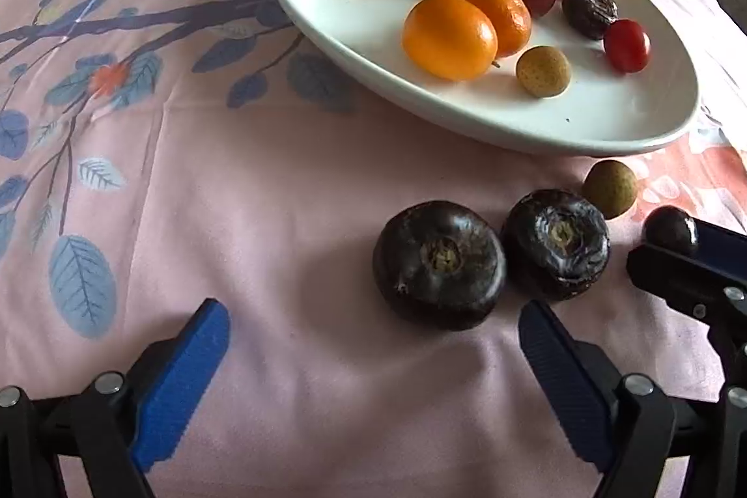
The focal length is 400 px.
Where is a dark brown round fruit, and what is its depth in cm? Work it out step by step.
Location: (439, 262)
Opposite edges: (378, 241), (501, 287)
Size in the image = sqrt((501 - 378)**2 + (287 - 241)**2) = 131 px
Actual size ~ 4.0 cm
Depth = focal length * actual size / size in the image = 400 * 4.0 / 131 = 12.2 cm
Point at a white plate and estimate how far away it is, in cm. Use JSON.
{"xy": [609, 112], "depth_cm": 17.8}
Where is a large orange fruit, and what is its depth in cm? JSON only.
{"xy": [446, 35], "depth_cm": 15.0}
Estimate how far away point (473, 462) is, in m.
0.10
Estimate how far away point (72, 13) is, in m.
0.20
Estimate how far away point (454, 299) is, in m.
0.11
